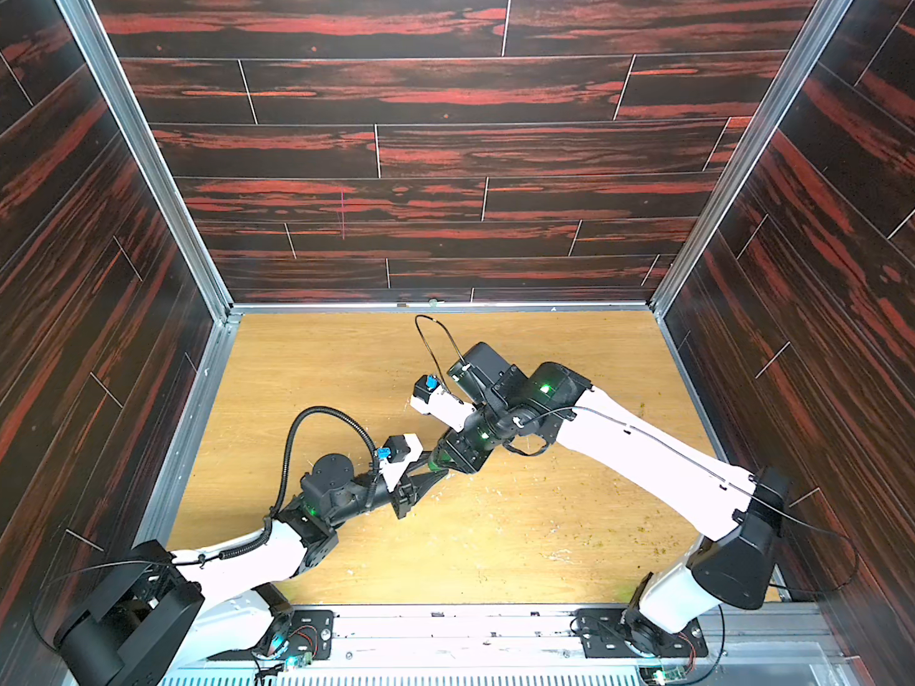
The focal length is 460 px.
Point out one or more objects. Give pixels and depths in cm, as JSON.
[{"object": "front aluminium rail", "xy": [374, 644], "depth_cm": 74.9}]
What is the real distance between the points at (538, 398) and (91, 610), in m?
0.491
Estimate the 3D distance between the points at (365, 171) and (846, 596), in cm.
111.2
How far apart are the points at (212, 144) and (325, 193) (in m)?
0.233
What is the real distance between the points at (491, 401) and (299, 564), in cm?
33.8
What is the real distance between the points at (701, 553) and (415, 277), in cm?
86.4
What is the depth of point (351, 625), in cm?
76.5
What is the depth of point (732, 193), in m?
0.968
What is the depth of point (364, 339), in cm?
116.4
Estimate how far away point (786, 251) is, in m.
0.826
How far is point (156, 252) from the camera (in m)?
0.971
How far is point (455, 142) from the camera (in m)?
0.894
